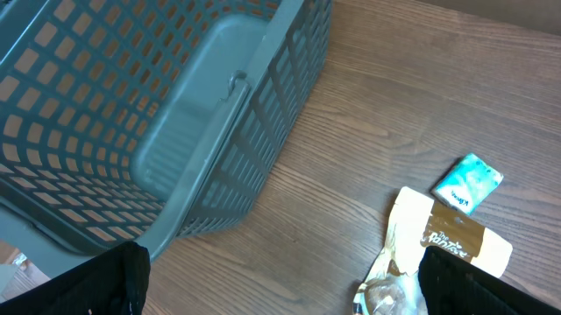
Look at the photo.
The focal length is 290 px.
Question: Relative to my gripper, is the green packet seen at (x=472, y=179) on the left or the right? Answer in a sentence.
Answer: To grasp the green packet seen at (x=472, y=179), the jaws have to slide right.

Question: 120 millimeters forward along the gripper axis — would that still leave it short of the green packet seen at (x=472, y=179)? Return a boolean.
Answer: True

